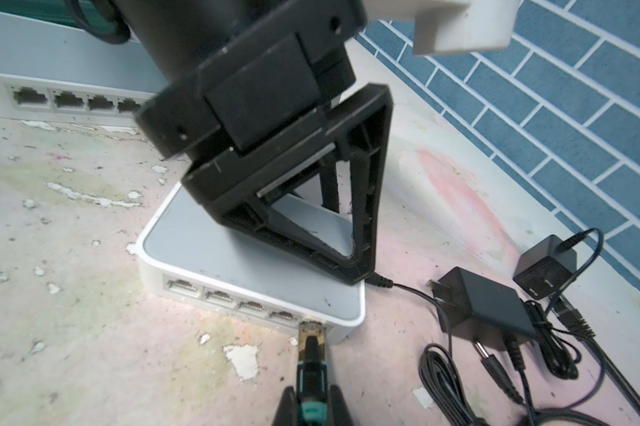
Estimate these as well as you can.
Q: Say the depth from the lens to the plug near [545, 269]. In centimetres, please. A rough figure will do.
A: 22 centimetres
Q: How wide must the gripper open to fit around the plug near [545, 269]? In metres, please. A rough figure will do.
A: 0.04 metres
